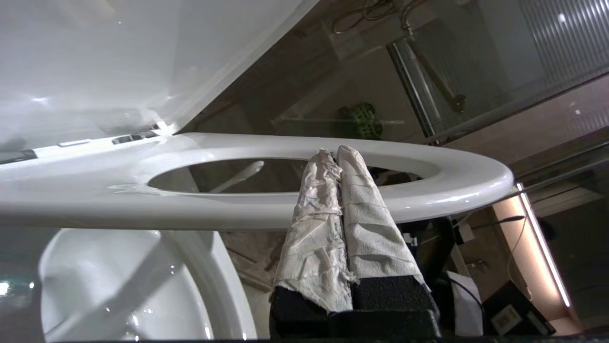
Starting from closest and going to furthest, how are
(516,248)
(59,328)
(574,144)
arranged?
(59,328)
(574,144)
(516,248)

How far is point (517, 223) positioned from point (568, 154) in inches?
18.35

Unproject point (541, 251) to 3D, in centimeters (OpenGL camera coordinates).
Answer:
(106.8, -33.9, -140.1)

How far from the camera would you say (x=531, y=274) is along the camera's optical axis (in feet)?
4.74

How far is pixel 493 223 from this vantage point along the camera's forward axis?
141.5cm

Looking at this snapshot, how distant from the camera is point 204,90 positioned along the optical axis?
497 mm

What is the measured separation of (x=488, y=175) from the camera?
0.780 feet

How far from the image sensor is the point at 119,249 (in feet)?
1.71

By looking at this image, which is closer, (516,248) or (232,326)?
(232,326)

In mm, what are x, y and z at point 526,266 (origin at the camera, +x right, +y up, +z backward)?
(1027, -419, -1440)

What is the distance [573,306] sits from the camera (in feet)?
4.79

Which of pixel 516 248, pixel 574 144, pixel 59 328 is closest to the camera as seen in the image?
pixel 59 328

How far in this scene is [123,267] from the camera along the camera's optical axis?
52.4 cm

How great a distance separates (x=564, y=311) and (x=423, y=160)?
167.8 centimetres

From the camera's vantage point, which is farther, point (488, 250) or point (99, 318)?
point (488, 250)

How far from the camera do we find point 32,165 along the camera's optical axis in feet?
0.98

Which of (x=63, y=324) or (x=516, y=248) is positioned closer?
(x=63, y=324)

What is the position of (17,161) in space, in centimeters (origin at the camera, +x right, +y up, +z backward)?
(-27.5, 1.4, -29.7)

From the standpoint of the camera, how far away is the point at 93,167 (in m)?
0.32

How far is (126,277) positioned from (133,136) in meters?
0.25

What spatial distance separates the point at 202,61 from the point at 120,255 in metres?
0.35

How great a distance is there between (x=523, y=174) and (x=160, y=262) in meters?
1.16

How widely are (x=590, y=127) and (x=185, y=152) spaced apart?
1298 millimetres
